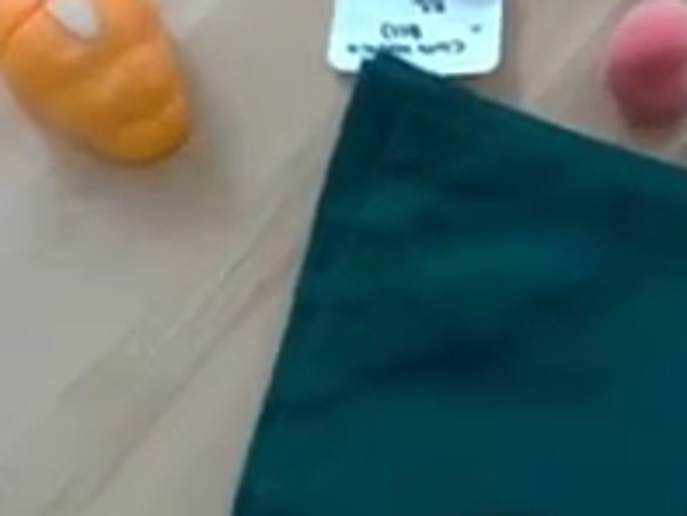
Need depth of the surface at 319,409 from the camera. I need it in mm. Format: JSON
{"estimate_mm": 297}

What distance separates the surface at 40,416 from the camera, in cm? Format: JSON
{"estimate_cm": 31.1}

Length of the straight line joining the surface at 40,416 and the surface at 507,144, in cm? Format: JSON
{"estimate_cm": 14.2}

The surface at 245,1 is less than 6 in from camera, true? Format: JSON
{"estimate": false}

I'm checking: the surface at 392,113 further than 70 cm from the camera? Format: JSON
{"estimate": false}

